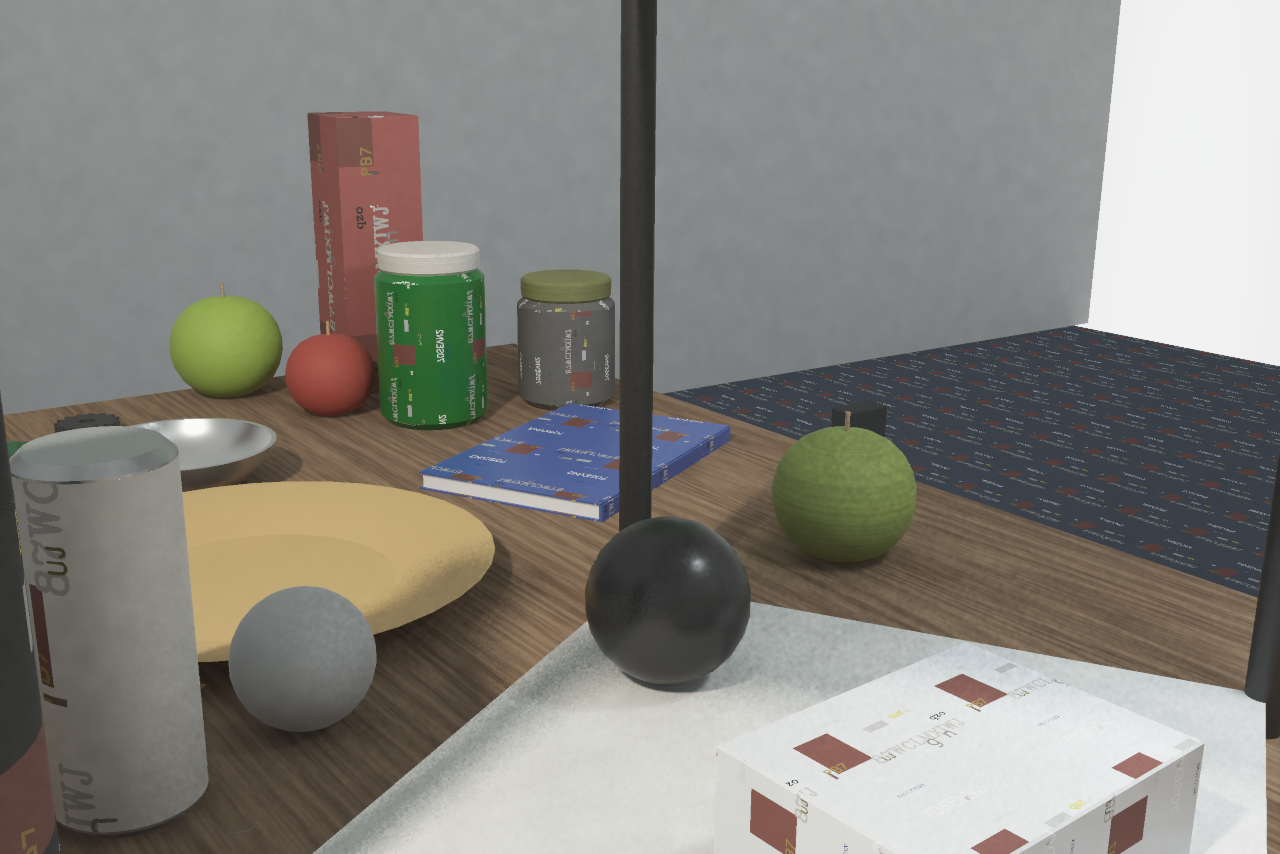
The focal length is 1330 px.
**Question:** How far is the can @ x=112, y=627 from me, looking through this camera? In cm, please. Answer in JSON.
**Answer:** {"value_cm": 43}

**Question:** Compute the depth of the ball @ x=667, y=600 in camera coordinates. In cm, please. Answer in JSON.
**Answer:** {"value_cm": 50}

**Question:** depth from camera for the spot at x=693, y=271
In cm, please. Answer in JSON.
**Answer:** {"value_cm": 434}

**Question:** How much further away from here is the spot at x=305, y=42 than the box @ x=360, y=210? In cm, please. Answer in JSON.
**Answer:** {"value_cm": 245}

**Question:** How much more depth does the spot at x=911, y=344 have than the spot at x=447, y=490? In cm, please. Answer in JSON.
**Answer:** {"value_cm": 419}

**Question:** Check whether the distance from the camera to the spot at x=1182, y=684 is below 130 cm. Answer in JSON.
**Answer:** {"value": true}

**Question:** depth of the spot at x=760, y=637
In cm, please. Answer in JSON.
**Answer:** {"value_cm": 58}

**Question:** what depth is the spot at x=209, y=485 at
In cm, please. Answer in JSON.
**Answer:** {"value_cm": 77}

